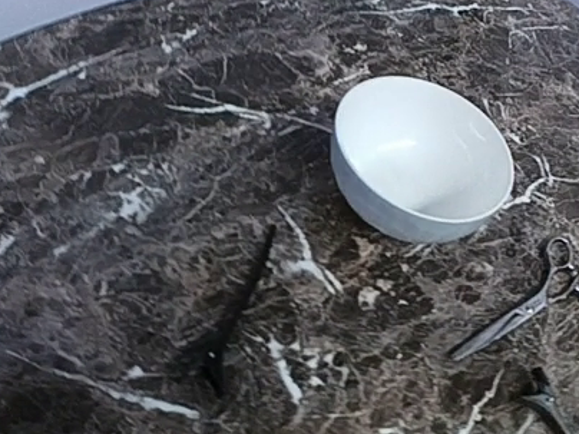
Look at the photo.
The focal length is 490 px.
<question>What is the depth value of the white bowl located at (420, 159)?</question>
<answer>About 13.0 in.</answer>
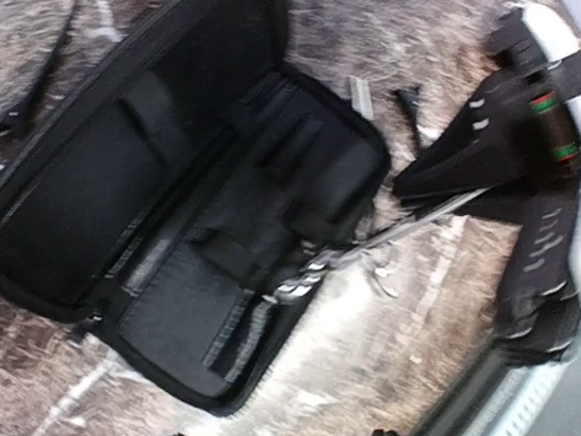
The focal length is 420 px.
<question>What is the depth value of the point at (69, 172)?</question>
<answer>About 6.3 in.</answer>
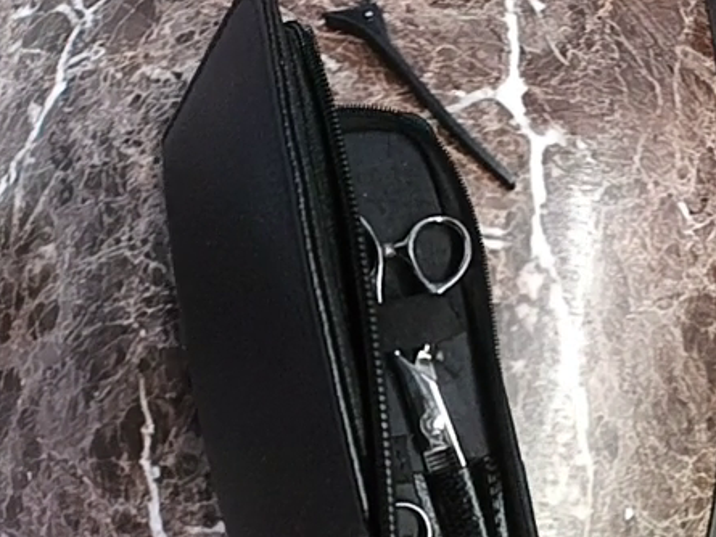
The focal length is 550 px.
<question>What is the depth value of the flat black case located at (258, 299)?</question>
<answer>About 5.2 in.</answer>
